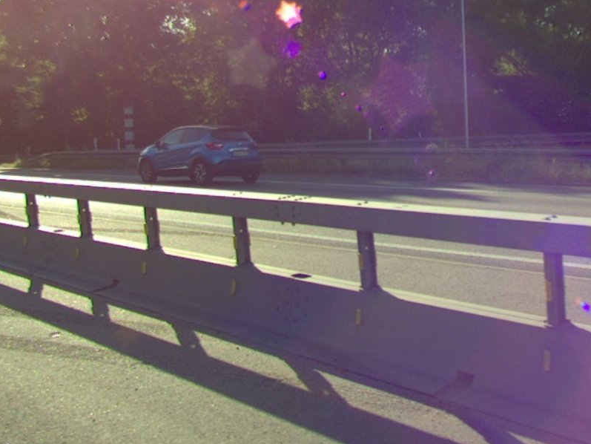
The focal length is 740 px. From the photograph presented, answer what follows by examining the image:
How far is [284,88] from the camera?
156 feet

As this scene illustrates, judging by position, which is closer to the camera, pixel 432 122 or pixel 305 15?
pixel 305 15

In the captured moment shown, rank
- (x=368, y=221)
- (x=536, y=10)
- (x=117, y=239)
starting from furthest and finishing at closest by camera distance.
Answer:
(x=536, y=10)
(x=368, y=221)
(x=117, y=239)

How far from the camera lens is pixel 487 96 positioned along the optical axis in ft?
145

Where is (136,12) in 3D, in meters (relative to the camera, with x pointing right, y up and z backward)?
(-10.04, 12.92, -47.51)

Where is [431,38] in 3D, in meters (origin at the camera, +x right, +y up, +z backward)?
(7.84, 10.26, -41.50)

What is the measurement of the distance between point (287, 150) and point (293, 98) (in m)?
29.9

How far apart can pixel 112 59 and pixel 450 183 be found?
1354 inches

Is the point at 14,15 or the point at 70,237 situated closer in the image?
the point at 70,237

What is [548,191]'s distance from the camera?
625 inches

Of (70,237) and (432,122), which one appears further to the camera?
(432,122)

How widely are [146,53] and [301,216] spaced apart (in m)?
38.9

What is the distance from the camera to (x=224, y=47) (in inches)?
1798

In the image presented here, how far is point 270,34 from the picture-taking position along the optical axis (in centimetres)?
4753

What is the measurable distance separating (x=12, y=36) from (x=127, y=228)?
144 ft

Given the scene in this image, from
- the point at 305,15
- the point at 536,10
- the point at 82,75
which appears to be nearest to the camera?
the point at 536,10

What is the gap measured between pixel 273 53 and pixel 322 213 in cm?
3551

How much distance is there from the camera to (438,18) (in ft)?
148

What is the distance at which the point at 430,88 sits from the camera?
47172 mm

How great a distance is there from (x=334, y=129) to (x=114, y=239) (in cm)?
3892

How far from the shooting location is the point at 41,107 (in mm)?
53333

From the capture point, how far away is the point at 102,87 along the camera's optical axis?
49.0m

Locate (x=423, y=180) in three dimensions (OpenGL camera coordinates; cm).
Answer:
(351, 111, -2005)
